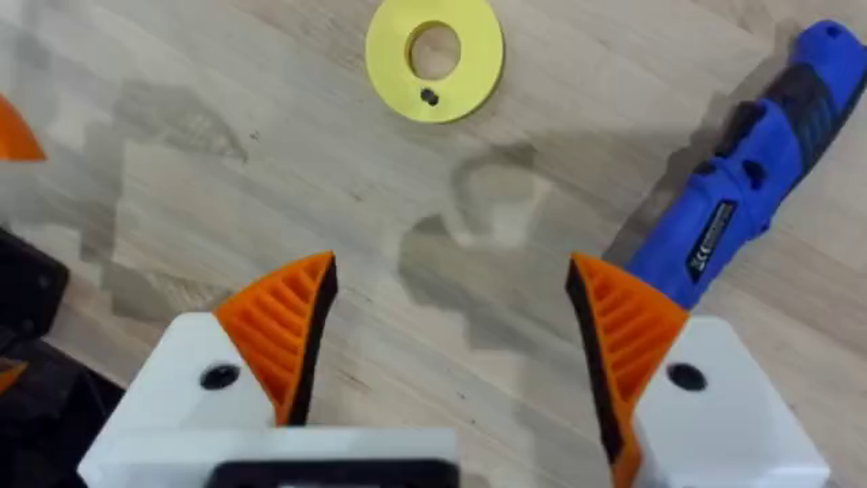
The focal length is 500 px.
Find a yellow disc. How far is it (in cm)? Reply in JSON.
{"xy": [431, 100], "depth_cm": 31.8}
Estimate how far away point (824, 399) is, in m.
0.339
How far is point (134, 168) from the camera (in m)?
0.374
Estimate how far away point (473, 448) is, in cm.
38.1
